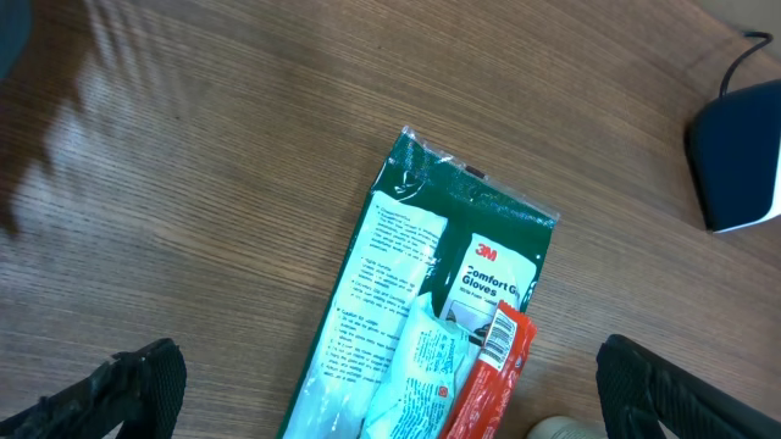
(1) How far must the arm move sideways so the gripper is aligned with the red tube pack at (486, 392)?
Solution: Right by 2.1 inches
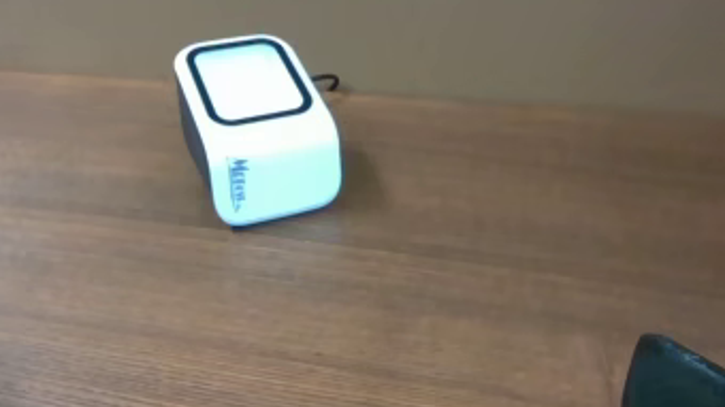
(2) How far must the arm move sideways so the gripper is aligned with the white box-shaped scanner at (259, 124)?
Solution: Left by 0.9 inches
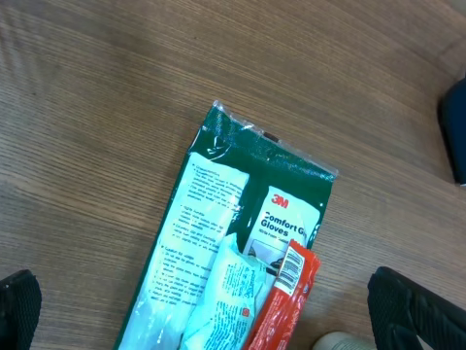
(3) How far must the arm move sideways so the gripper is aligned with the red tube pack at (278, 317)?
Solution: Right by 2.0 inches
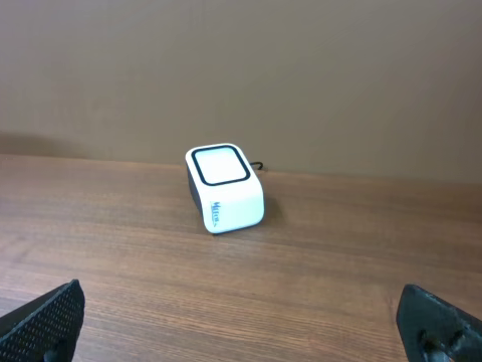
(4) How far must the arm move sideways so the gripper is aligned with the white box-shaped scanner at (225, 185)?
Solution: Left by 0.9 inches
